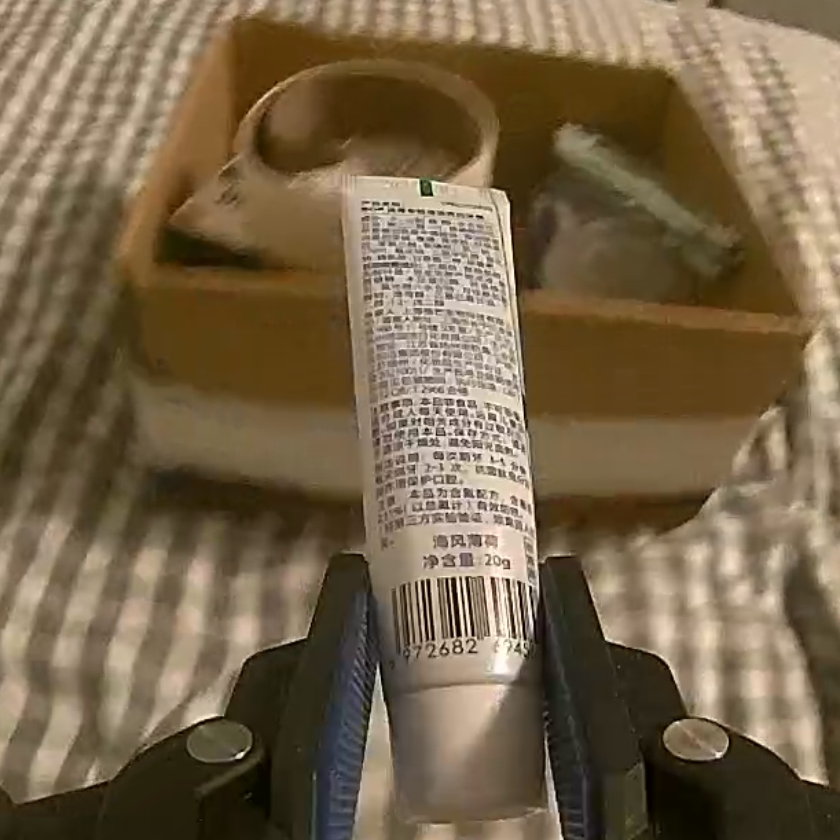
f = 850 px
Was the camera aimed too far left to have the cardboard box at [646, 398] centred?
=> yes
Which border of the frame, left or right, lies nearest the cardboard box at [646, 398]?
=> right
